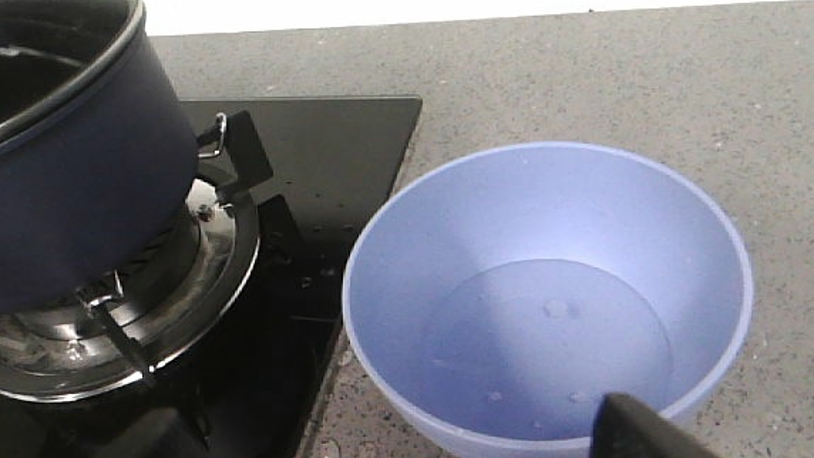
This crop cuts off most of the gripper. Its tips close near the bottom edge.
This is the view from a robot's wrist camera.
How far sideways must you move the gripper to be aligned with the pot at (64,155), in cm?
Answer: About 12.5 cm to the left, I think.
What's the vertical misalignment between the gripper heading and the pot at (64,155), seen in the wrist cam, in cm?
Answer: Offset is 1.4 cm up.
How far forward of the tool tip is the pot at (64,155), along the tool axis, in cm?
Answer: 17.4 cm more.
